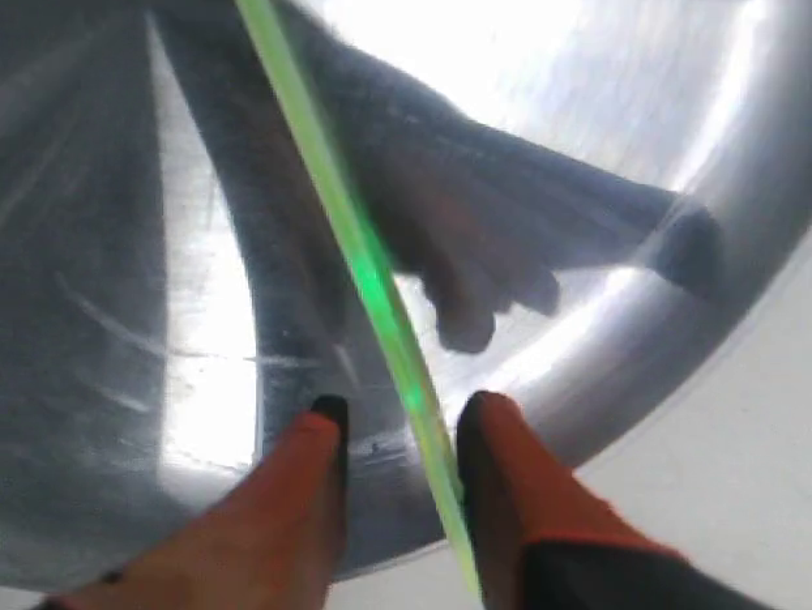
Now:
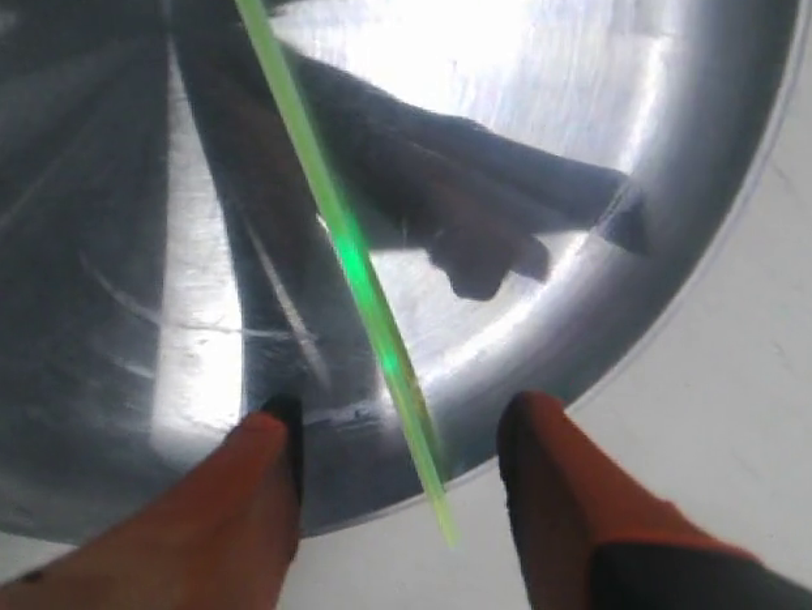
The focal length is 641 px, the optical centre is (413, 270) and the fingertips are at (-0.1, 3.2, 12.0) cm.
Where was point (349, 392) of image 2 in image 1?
[366, 423]
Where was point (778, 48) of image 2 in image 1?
out of view
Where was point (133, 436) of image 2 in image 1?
[129, 476]
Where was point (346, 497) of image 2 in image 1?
[363, 539]
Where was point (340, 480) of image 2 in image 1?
[356, 520]
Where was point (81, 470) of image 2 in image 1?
[71, 515]
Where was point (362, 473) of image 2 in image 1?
[381, 512]
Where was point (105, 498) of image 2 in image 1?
[98, 545]
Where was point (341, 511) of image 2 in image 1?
[358, 556]
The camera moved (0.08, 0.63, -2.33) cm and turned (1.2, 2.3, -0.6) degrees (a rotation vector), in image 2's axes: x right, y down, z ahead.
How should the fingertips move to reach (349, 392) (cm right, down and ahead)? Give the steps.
Same point in image 1: (366, 423)
Lens distortion: small
Corrected for the turn = (366, 423) rotated by (-1.2, -2.3, 0.6) degrees = (338, 437)
Disparity in y = 437 - 392 = 45 px
Pixels from centre = 437 - 270 = 167 px
Depth = (focal length * move down - pixels from centre * move ahead) / disparity = (641 * 0.63 - 167 * (-2.33)) / 45 = (403.83 - (-389.11)) / 45 = 792.94 / 45 = 17.6 cm
Right of the camera = (x - centre x) * depth / focal length = (349 - 413) * 17.6 / 641 = -1.8 cm
Down from the camera = (y - centre y) * depth / focal length = (392 - 270) * 17.6 / 641 = 3.3 cm
From the fingertips = (right, down, depth) - fingertips = (-1.8, 3.3, 17.6) - (-0.1, 3.2, 12.0) = (-1.7, 0.1, 5.6) cm
Between the fingers? no
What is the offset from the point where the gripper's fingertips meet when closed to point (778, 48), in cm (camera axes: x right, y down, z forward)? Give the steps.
Same point in image 1: out of view, so can't triangulate
Depth by eye ≈ 14.0 cm
Right of the camera = (x - centre x) * depth / focal length = (778 - 413) * 14.0 / 641 = 8.0 cm
Down from the camera = (y - centre y) * depth / focal length = (48 - 270) * 14.0 / 641 = -4.8 cm
From the fingertips = (right, down, depth) - fingertips = (8.0, -4.8, 14.0) - (-0.1, 3.2, 12.0) = (8.1, -8.0, 2.0) cm
Between the fingers? no
